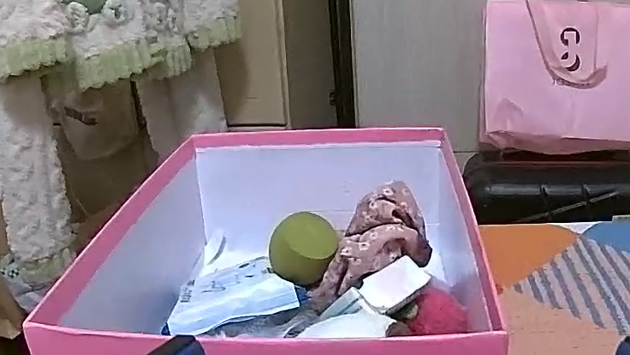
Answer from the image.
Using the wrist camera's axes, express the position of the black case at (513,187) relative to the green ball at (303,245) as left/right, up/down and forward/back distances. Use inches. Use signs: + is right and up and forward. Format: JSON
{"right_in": 9.6, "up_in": 1.5, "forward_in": 28.0}
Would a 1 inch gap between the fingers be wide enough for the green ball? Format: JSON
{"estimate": false}
